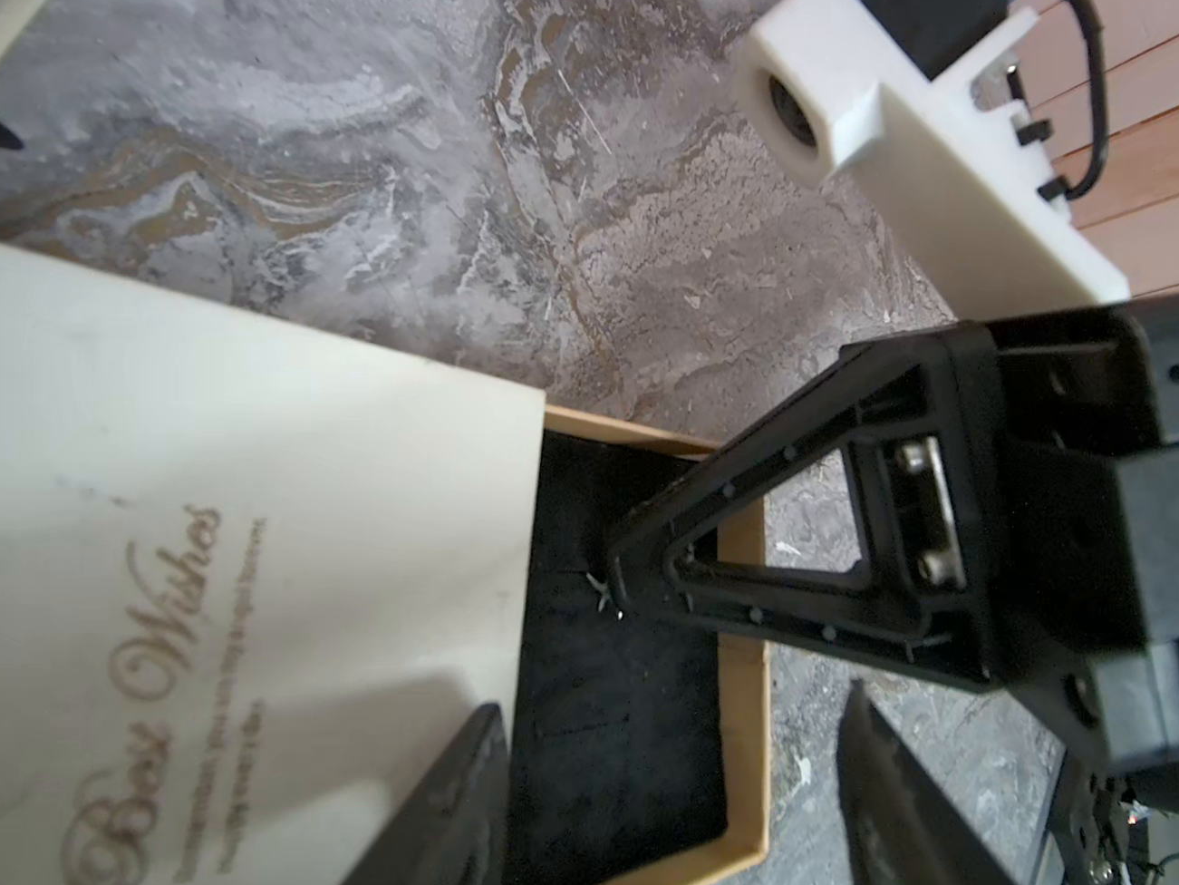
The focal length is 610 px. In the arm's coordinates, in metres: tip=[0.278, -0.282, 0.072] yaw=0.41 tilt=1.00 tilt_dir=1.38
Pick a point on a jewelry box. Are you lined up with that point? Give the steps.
Jewelry box: at (196, 405)
Spot straight below the gripper: (551, 692)
Error right in the picture ≈ -0.065 m
Error up in the picture ≈ 0.040 m
Picture right, in the arm's axes = (cos(yaw), sin(yaw)) = (cos(0.41), sin(0.41)) = (0.917, 0.399)
Picture up, in the arm's axes = (-sin(yaw), cos(yaw)) = (-0.399, 0.917)
Move = error right · picture right + error up · picture up = -0.065 · (0.917, 0.399) + 0.040 · (-0.399, 0.917) = (-0.076, 0.011) m
New position = tip + move = (0.278, -0.282) + (-0.076, 0.011) = (0.202, -0.271) m
Length of the move = √((-0.076)² + 0.011²) = 0.077 m
Lined up (within 0.02 m)? 0.077 ≥ 0.02, so no
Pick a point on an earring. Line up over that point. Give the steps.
Earring: at (599, 588)
Spot straight below the gripper: (551, 692)
Error right in the picture ≈ 0.011 m
Error up in the picture ≈ 0.018 m
Picture right, in the arm's axes = (cos(yaw), sin(yaw)) = (cos(0.41), sin(0.41)) = (0.917, 0.399)
Picture up, in the arm's axes = (-sin(yaw), cos(yaw)) = (-0.399, 0.917)
Move = error right · picture right + error up · picture up = 0.011 · (0.917, 0.399) + 0.018 · (-0.399, 0.917) = (0.003, 0.021) m
New position = tip + move = (0.278, -0.282) + (0.003, 0.021) = (0.281, -0.261) m
Length of the move = √(0.003² + 0.021²) = 0.021 m
Already lined up (within 0.02 m)? 0.021 ≥ 0.02, so no
